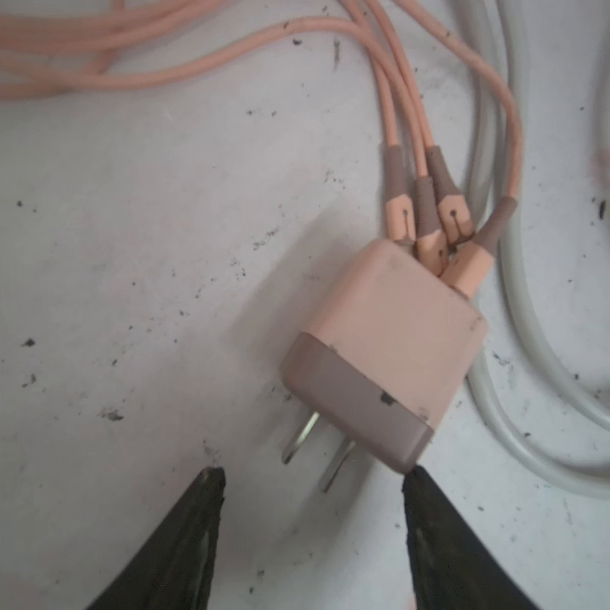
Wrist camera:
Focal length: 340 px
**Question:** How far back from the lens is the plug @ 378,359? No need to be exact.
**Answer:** Approximately 9 cm.

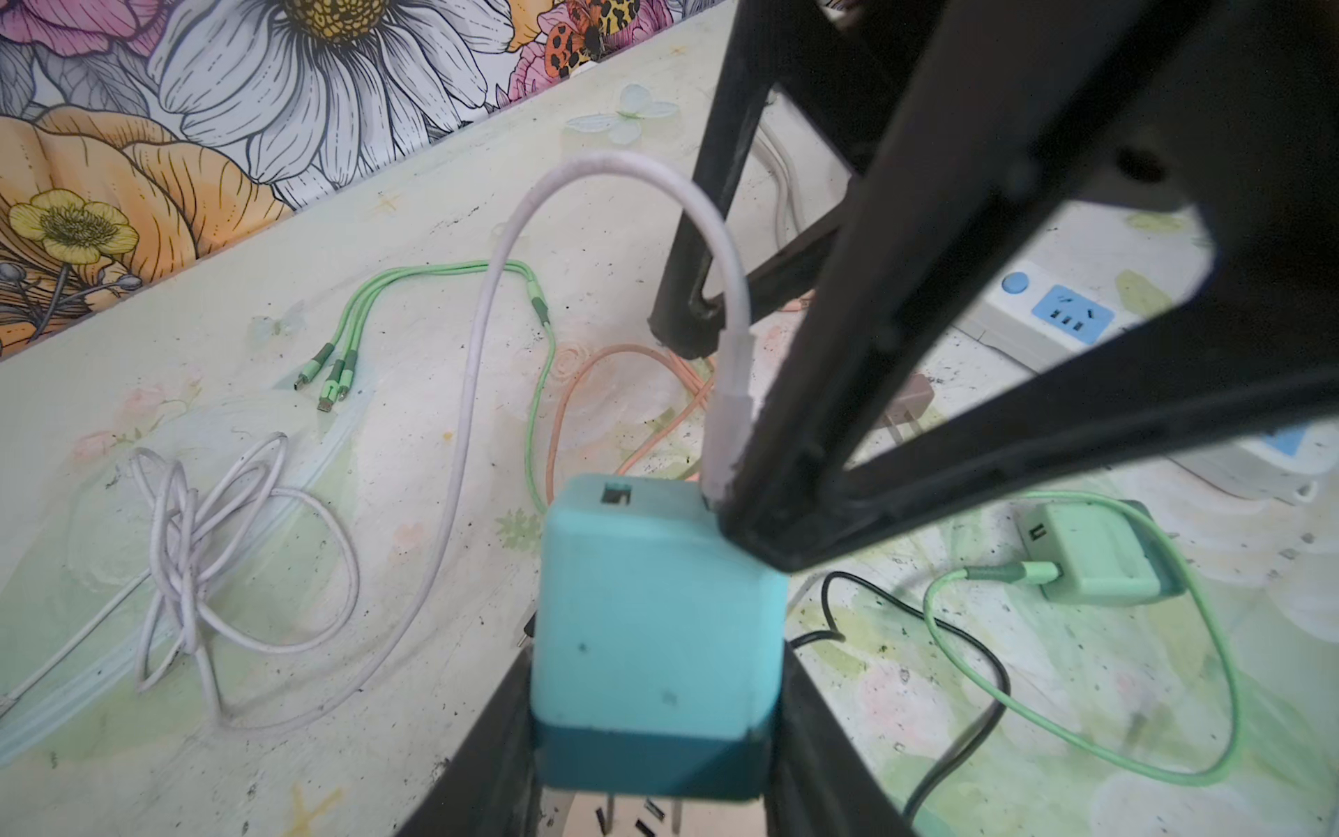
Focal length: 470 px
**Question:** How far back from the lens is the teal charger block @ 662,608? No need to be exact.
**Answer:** Approximately 7 cm.

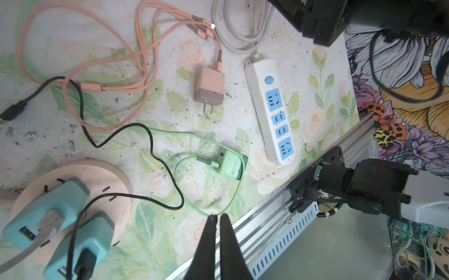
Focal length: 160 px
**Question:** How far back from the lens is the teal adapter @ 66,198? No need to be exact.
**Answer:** Approximately 14 cm.

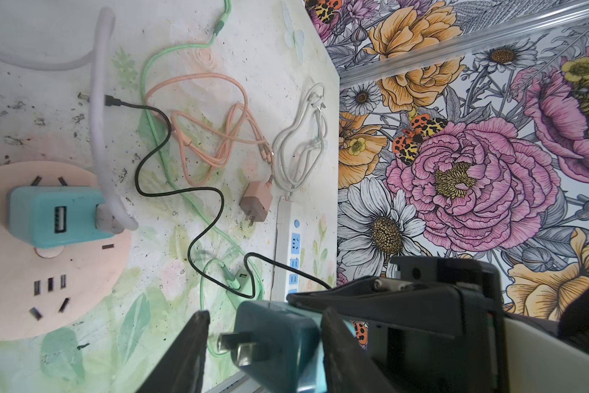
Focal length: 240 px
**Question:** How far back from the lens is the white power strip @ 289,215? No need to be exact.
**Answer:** Approximately 42 cm.

